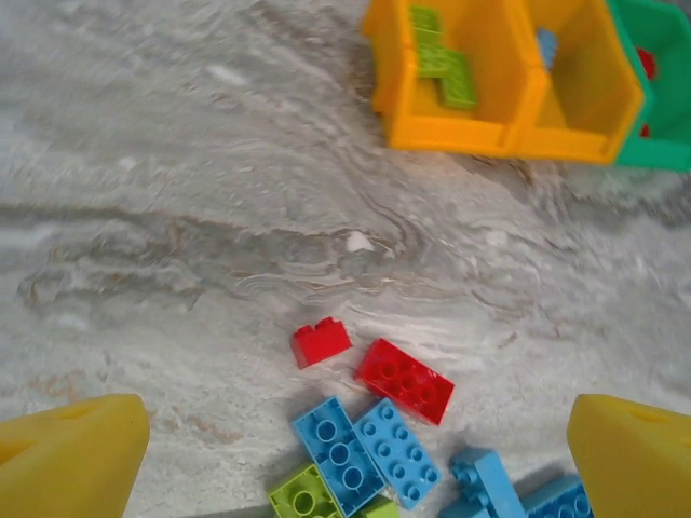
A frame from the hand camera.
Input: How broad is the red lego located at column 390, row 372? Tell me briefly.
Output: Around 0.031 m across.
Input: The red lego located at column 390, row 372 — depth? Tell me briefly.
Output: 0.291 m from the camera.
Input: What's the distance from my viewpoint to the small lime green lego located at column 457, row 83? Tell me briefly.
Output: Roughly 0.411 m.
